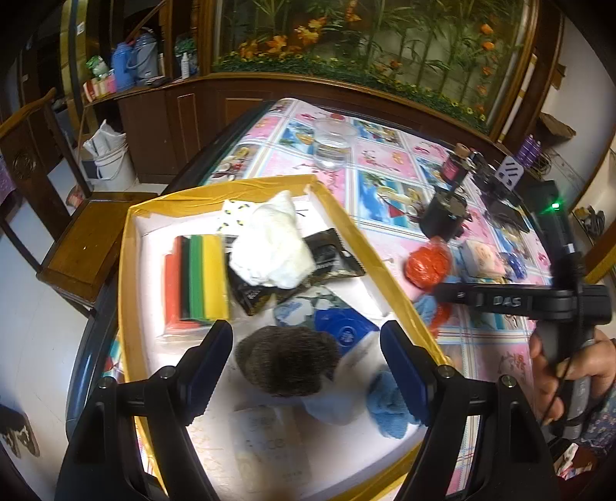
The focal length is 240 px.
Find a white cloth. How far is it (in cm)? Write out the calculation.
Position in the image: (270, 247)
Endpoints: (230, 260), (301, 234)
Size in the image = sqrt((301 - 230)**2 + (260 - 234)**2) = 76 px
True size ~ 6.1 cm
Depth = focal length * true size / size in the image = 240 * 6.1 / 76 = 19.3 cm
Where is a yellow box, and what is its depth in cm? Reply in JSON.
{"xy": [129, 270], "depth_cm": 17.5}
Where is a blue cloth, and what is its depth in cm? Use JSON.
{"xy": [389, 405], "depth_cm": 13.8}
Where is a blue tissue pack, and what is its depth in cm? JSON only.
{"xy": [343, 328], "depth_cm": 17.3}
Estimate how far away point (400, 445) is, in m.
0.147
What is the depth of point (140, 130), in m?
1.073
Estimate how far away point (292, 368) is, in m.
0.128
